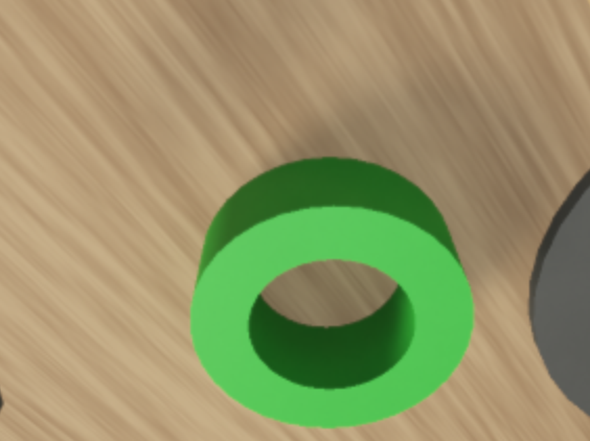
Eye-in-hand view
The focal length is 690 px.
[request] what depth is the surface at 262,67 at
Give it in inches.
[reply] 5.0 in
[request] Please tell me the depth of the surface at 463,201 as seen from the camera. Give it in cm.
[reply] 14.1 cm
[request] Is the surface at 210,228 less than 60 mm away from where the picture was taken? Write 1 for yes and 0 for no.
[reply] 0
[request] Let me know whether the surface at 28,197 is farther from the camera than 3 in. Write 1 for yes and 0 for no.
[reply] 1
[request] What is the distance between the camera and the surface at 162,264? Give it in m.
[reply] 0.149 m
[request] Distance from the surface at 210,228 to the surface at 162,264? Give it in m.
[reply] 0.016 m
